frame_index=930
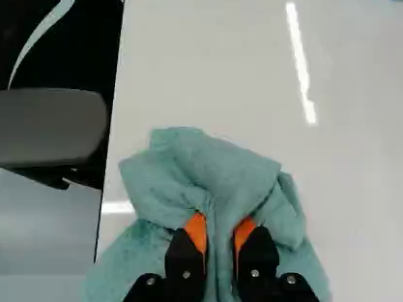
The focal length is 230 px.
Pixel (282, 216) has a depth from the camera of 169 mm.
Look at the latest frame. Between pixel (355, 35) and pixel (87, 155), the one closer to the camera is pixel (87, 155).
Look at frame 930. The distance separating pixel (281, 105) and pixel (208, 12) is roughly 171 mm.
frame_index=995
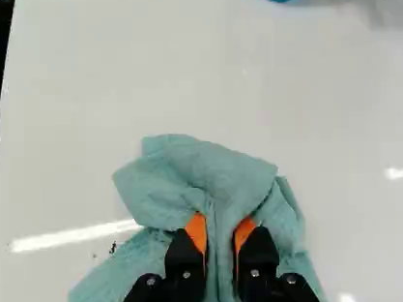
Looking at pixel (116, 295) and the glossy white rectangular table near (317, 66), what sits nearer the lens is pixel (116, 295).
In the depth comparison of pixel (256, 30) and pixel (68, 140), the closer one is pixel (68, 140).
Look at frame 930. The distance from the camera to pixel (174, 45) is 314 mm.
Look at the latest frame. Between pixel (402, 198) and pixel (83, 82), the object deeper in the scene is pixel (83, 82).
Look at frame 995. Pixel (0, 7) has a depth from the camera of 610 mm.
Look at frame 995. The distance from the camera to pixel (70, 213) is 225 mm.
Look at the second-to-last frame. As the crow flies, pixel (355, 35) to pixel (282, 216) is 277 mm.
